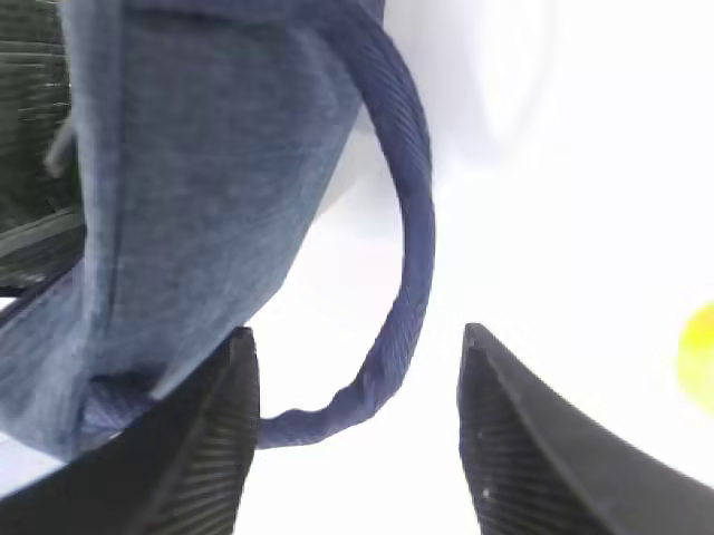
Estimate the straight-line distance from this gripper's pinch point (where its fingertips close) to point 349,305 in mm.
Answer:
234

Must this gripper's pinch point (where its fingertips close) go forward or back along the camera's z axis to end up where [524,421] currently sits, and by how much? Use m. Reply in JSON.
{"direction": "back", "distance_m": 0.041}

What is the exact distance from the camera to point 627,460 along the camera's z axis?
7.1cm

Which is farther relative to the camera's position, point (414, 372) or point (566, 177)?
point (414, 372)

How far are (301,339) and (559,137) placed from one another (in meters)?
0.230

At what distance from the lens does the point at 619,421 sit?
230 mm

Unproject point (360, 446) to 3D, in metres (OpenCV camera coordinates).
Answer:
(0.001, 0.127, 0.349)

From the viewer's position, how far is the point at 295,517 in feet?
1.329

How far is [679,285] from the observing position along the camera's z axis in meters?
0.212

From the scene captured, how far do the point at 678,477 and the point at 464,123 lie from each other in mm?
237

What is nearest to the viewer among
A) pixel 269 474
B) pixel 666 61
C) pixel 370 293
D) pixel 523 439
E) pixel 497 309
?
pixel 523 439

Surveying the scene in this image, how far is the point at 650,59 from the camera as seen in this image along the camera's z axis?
0.219 metres

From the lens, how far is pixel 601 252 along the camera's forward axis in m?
0.234

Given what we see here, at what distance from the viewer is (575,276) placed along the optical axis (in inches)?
9.58

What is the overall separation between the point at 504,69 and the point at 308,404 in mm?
257

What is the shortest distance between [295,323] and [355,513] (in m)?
0.132

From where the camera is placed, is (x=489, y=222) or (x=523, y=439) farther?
(x=489, y=222)

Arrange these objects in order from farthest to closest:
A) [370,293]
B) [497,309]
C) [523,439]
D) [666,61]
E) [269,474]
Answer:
[269,474] → [370,293] → [497,309] → [666,61] → [523,439]

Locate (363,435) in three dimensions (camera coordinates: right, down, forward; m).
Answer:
(0.002, 0.119, 0.348)

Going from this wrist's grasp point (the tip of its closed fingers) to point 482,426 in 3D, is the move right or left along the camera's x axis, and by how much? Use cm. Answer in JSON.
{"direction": "right", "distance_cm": 2.3}

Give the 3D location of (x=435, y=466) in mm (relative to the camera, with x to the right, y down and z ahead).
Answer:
(42, 121, 304)

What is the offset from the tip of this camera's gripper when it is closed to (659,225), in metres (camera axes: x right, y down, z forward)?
(0.119, -0.034, 0.096)

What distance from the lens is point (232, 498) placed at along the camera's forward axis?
99mm

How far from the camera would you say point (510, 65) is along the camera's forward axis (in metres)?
0.265

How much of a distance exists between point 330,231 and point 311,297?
0.052 m

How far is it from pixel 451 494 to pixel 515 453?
24.1cm
